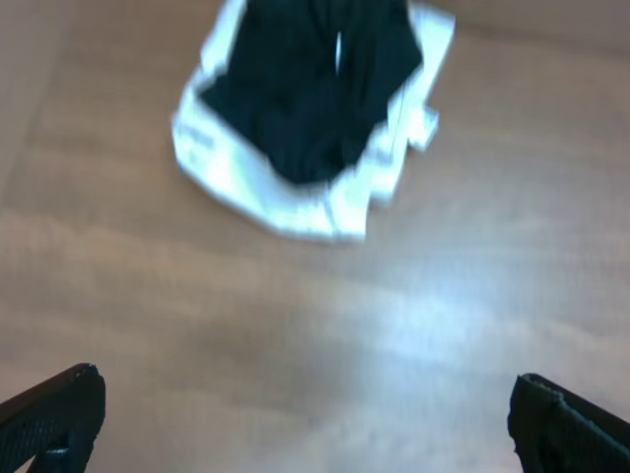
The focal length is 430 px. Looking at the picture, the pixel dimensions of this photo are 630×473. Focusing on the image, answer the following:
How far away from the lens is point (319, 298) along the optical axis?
512 mm

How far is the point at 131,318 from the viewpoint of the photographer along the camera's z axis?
1.699ft

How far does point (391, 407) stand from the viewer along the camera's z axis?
1.571 ft

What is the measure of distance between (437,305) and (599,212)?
0.231 m

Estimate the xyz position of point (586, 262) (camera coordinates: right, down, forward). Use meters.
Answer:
(0.322, 0.030, 0.506)

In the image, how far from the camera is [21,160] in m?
0.578

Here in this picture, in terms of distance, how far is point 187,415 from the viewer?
1.600 ft

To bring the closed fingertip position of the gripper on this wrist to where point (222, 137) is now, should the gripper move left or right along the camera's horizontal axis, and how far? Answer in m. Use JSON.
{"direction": "left", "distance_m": 0.101}

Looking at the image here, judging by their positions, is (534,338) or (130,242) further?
(130,242)

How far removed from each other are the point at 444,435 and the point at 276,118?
1.261 ft

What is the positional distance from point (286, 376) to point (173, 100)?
39.8 centimetres

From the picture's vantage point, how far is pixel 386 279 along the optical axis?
513 mm

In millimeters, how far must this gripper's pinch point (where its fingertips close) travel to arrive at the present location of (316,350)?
415

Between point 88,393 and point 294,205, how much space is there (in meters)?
0.408

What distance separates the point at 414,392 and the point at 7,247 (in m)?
0.544

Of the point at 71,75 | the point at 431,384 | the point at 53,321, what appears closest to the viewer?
the point at 431,384

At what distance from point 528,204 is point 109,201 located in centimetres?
53.4

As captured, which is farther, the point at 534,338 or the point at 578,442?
the point at 534,338

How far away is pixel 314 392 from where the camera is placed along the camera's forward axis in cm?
48.7

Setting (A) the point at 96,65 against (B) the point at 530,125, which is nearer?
(B) the point at 530,125

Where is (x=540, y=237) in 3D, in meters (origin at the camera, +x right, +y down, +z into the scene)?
(0.272, 0.001, 0.516)

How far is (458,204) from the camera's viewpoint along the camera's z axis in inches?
20.91

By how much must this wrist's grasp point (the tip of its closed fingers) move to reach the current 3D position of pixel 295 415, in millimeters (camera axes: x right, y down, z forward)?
(-20, 169, 387)

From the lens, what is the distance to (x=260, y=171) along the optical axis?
485 mm

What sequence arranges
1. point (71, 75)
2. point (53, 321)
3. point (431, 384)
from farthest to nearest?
1. point (71, 75)
2. point (53, 321)
3. point (431, 384)

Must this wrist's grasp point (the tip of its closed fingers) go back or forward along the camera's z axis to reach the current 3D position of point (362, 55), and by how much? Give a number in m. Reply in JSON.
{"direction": "forward", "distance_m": 0.337}

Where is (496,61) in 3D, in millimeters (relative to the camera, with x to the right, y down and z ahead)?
(245, -237, 576)
